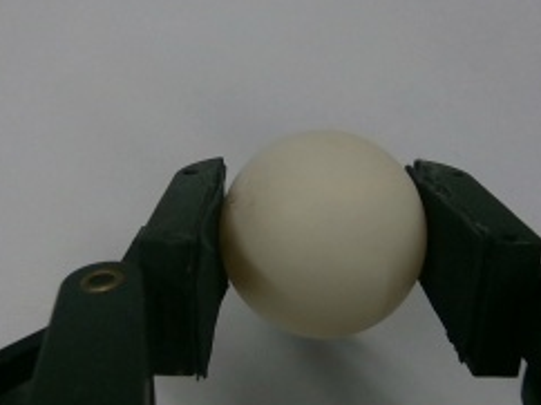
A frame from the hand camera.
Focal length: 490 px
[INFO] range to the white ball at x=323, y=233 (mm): 77
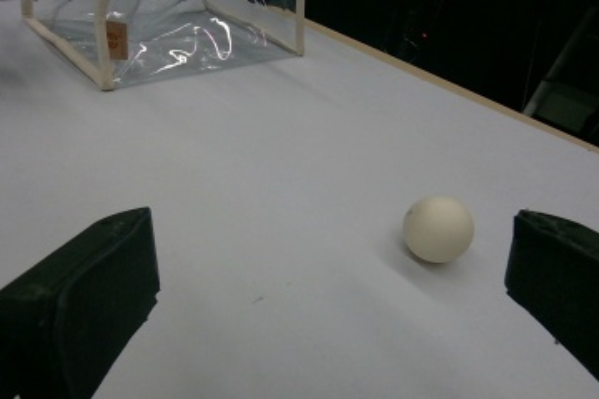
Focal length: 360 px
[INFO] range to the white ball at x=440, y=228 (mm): 199
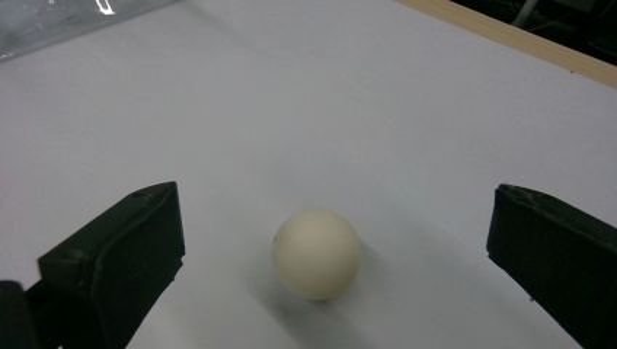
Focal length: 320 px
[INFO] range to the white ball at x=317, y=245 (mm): 126
